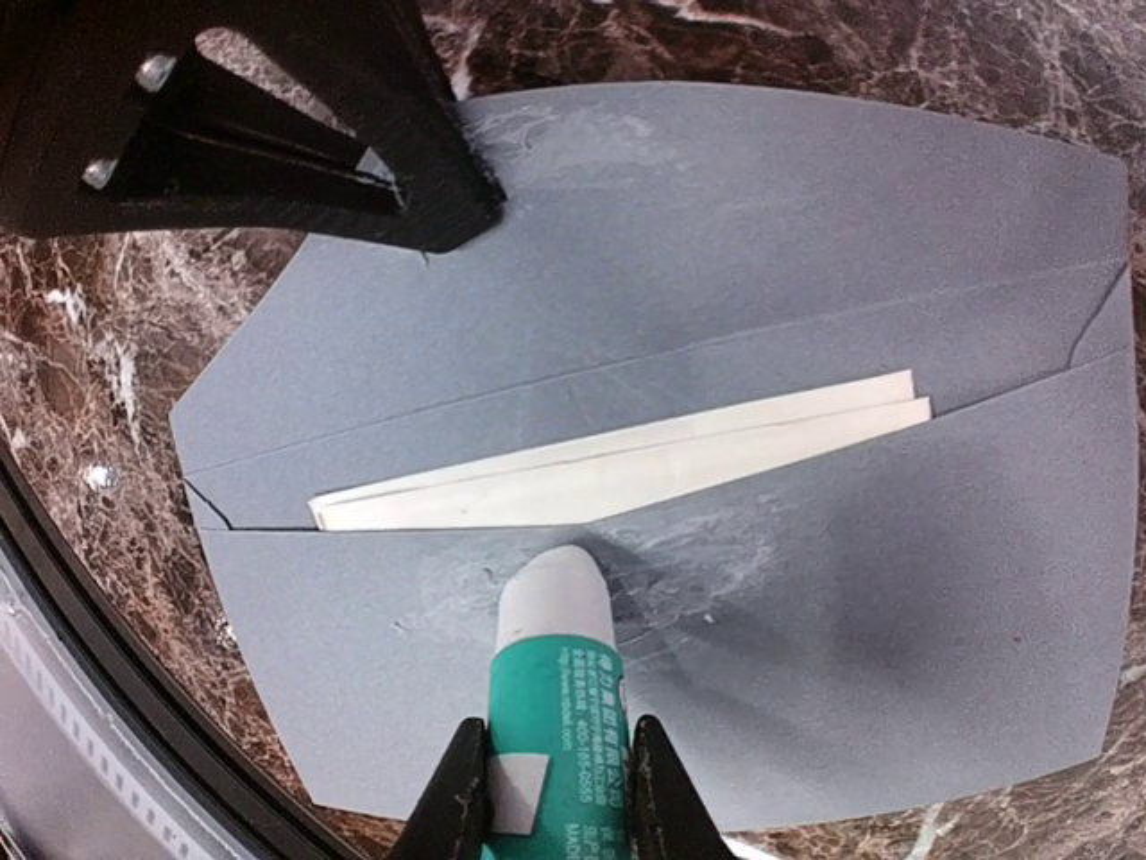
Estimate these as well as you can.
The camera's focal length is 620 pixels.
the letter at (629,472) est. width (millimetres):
15
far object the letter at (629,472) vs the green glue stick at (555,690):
letter
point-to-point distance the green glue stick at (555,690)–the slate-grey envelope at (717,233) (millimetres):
79
